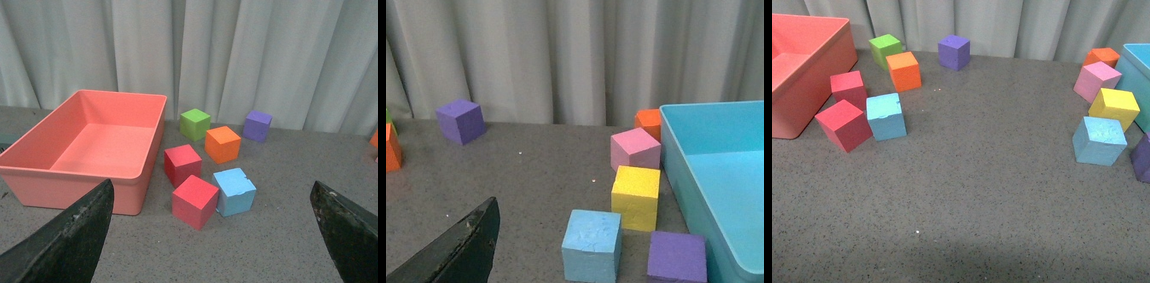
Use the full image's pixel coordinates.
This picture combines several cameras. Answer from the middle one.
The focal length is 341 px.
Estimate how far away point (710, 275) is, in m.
0.370
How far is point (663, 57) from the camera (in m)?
0.665
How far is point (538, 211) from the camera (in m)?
0.488
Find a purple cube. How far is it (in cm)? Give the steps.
Location: (677, 273)
Endpoints: (646, 272), (706, 277)
Size in the image = √((706 - 646)² + (277 - 272)²) = 60 px
Physical size ≈ 5.7 cm
Distance = focal length · physical size / size in the image = 341 · 5.7 / 60 = 32.4 cm
